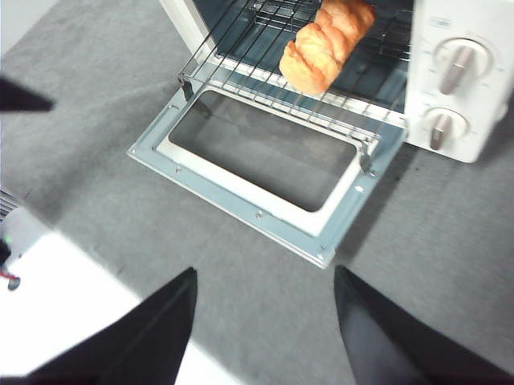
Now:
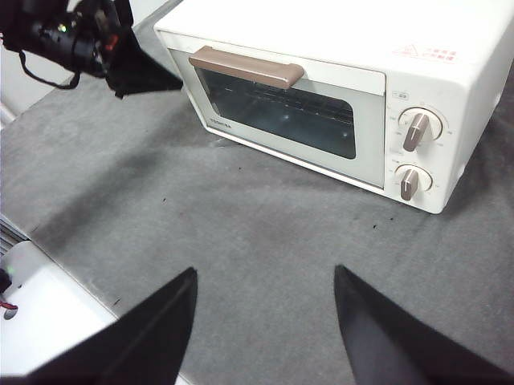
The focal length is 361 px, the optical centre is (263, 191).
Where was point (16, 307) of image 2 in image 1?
[18, 278]
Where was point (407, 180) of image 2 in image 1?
[438, 127]
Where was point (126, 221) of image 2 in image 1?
[122, 182]
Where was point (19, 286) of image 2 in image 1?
[19, 256]
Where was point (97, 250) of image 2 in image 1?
[95, 215]
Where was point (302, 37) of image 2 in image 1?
out of view
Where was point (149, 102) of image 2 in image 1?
[135, 41]
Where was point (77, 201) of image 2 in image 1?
[68, 162]
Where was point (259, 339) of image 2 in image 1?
[273, 306]
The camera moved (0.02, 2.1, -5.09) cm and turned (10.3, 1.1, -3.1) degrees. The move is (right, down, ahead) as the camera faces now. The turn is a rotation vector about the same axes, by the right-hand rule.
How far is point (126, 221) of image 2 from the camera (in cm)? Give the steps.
In image 1: (122, 182)
Lens distortion: small
Without the rotation = (122, 182) rotated by (-10.3, -1.1, 3.1) degrees = (111, 240)
Shift in y = 240 - 221 = 19 px
Pixels from centre = 240 - 191 = 49 px
Depth = (focal length × move down - pixels from centre × move ahead) / shift = (361 × 2.1 - 49 × (-5.09)) / 19 = (758.1 - (-249.41)) / 19 = 1007.51 / 19 = 53.0 cm
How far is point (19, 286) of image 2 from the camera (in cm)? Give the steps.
In image 1: (19, 256)
Lens distortion: small
Without the rotation = (19, 256) rotated by (-10.3, -1.1, 3.1) degrees = (-8, 313)
Shift in x = -8 - 19 = -27 px
Pixels from centre = -8 - 263 = -271 px
Depth = (focal length × move right - pixels from centre × move ahead) / shift = (361 × 0.02 - (-271) × (-5.09)) / (-27) = (7.22 - 1379.39) / (-27) = -1372.17 / (-27) = 50.8 cm
